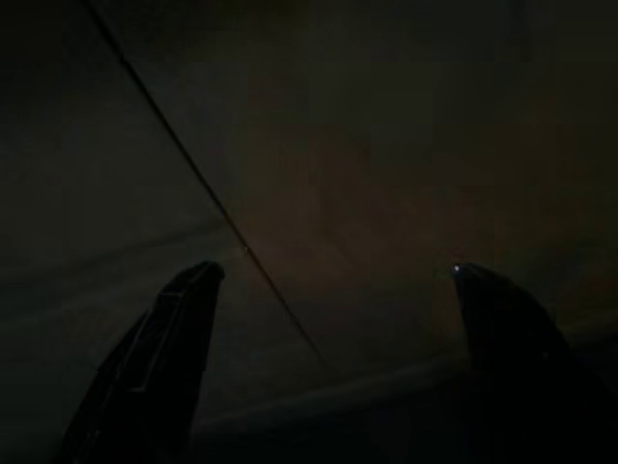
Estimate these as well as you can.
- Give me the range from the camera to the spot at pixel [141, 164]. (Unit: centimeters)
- 24.2 centimeters
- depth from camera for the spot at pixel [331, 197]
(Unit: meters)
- 0.296 meters
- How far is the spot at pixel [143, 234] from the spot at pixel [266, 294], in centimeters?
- 13.4 centimeters
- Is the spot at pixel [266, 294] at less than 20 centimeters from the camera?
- no
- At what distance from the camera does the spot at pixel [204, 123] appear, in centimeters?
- 23.0 centimeters
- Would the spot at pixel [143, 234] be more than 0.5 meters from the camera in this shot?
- no
